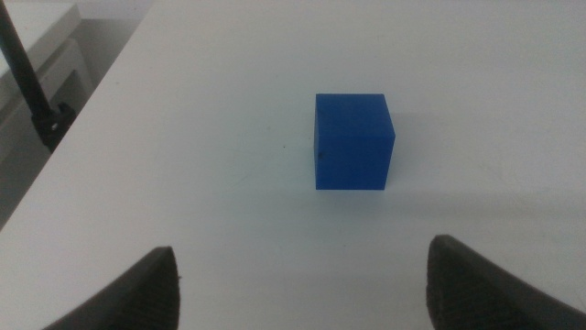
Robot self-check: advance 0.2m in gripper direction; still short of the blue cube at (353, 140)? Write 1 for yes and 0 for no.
0
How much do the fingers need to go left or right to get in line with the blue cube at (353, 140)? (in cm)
About 3.4cm right, I think.
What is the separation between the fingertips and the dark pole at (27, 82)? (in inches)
16.9in, roughly.
